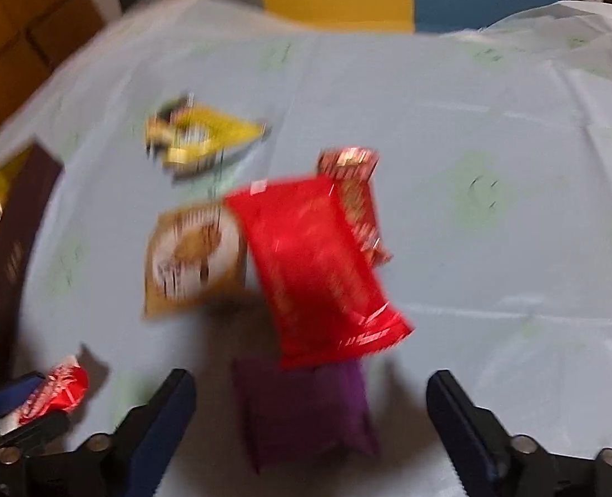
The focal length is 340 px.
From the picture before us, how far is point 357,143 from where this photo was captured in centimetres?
23.5

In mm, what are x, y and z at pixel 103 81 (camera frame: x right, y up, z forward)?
(-298, 253, 399)

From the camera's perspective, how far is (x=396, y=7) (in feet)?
2.166

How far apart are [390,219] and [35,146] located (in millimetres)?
351

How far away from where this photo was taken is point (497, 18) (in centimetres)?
57.9

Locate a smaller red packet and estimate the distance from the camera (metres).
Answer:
(358, 202), 0.191 metres

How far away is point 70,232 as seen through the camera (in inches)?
9.92

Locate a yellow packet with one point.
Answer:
(202, 138)

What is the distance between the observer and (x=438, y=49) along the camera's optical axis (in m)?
0.283

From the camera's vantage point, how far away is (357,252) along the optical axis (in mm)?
169

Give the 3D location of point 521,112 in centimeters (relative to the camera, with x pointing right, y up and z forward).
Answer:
(17.7, 11.7, 22.7)

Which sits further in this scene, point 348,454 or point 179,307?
point 179,307

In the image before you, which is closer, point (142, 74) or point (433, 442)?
point (433, 442)

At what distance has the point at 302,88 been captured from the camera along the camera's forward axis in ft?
0.913

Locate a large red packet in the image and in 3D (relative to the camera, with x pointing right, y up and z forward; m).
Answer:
(319, 274), at (0.006, -0.013, 0.167)

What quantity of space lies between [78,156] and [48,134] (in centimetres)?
15.9

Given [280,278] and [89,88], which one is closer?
[280,278]

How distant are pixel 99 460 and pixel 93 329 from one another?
0.170m

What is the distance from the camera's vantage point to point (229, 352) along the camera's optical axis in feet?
0.580

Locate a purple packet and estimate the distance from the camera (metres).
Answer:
(308, 413), 0.135 metres

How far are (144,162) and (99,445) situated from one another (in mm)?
257
